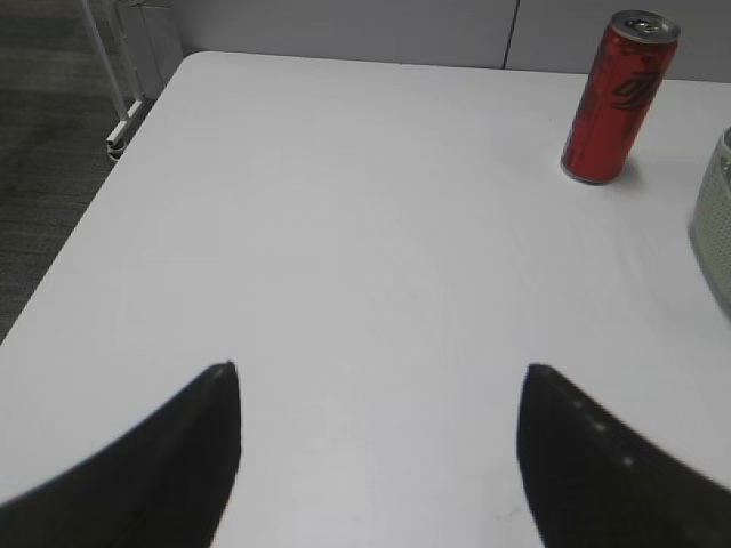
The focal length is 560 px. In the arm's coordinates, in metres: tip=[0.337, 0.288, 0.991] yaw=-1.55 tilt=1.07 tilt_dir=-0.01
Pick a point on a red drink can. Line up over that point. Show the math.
Red drink can: pixel (637, 45)
Going straight down, the gripper lands: below the picture
Gap right in the picture ≈ 0.204 m
Gap up in the picture ≈ 0.354 m
Picture right, in the arm's axes = (cos(yaw), sin(yaw)) = (cos(-1.55), sin(-1.55)) = (0.021, -1.000)
Picture up, in the arm's axes = (-sin(yaw), cos(yaw)) = (1.000, 0.021)
Move = gap right × picture right + gap up × picture up = 0.204 × (0.021, -1.000) + 0.354 × (1.000, 0.021) = (0.358, -0.197) m
Target = tip + move = (0.337, 0.288) + (0.358, -0.197) = (0.695, 0.091) m
Length of the move = √(0.358² + (-0.197)²) = 0.409 m
Lined up already (within 0.02 m)? 0.409 ≥ 0.02, so no
